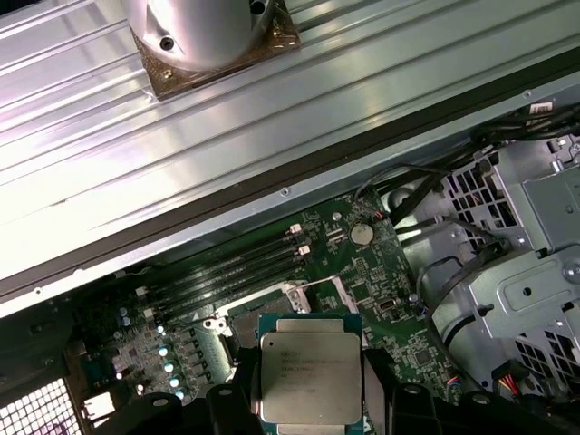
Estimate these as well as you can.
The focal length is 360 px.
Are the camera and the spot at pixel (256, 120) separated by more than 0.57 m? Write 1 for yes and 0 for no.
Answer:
0
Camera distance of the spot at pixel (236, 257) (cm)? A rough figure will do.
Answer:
Maybe 33 cm.
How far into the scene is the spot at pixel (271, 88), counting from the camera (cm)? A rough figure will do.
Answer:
Close to 37 cm.
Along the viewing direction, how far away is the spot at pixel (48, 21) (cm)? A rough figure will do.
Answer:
About 38 cm from the camera.
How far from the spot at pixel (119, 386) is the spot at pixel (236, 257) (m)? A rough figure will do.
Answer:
approx 0.15 m
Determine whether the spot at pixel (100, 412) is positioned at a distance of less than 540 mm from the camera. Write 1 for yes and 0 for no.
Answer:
1
